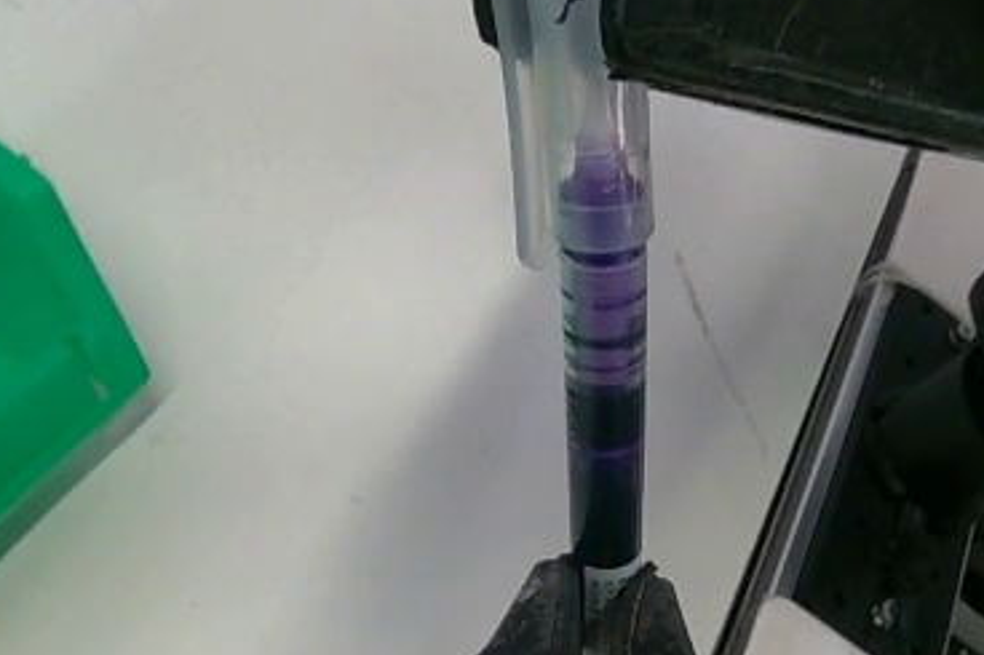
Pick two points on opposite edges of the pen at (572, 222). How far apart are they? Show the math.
Real size ~ 1.5 cm
Edges: (516, 225), (652, 219)
Size in the image = sqrt((652 - 516)**2 + (225 - 219)**2) = 136 px
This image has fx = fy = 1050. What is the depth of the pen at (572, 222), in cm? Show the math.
Depth = focal length * real size / size in the image = 1050 * 1.5 / 136 = 11.6 cm
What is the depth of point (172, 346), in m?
0.33
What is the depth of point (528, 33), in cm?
10.5
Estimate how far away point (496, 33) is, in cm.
10.7
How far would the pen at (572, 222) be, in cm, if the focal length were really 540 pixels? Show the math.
Depth = focal length * real size / size in the image = 540 * 1.5 / 136 = 6.0 cm
